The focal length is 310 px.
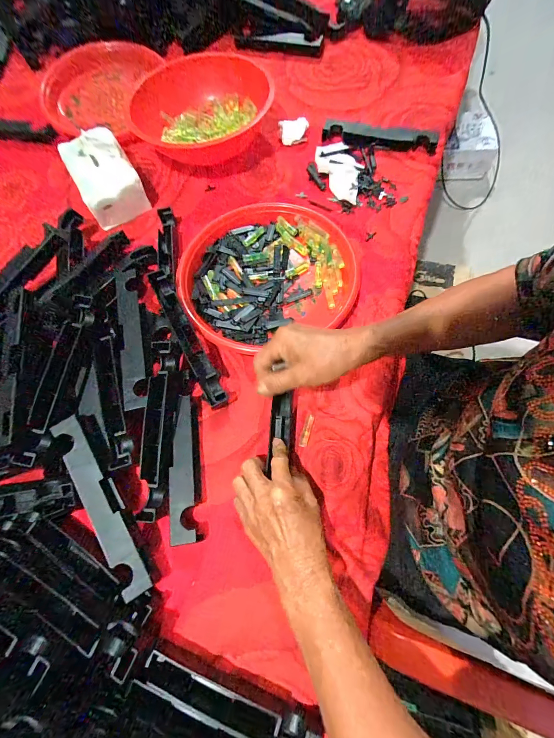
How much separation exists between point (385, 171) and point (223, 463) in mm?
542

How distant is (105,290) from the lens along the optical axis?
418 mm

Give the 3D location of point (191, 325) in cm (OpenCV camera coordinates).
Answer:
(-11.5, -5.9, 42.2)

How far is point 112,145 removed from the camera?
0.514m

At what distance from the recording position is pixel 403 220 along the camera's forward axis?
1.640 ft

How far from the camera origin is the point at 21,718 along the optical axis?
22.2cm

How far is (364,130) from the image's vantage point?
548 mm

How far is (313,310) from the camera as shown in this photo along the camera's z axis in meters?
0.448

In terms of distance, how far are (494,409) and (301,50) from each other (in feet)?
2.719

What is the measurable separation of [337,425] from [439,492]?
12.5 cm

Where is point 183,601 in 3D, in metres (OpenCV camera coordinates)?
(-0.095, 0.237, 0.320)

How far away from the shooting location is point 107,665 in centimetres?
26.7

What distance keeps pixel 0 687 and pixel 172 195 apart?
0.650m

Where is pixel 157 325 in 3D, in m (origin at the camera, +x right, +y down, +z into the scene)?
(-0.165, -0.060, 0.434)

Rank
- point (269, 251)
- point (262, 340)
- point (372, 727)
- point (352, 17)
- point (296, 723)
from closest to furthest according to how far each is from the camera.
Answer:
point (372, 727)
point (296, 723)
point (262, 340)
point (269, 251)
point (352, 17)

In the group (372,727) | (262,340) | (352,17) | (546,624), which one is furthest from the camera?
(352,17)

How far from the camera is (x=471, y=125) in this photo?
108.9 centimetres

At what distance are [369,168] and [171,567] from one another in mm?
645

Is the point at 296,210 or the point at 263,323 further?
the point at 296,210

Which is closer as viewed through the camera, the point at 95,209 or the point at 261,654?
the point at 261,654

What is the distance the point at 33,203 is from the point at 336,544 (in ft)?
2.578

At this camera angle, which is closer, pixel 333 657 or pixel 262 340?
pixel 333 657

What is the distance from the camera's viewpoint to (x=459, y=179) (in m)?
1.186
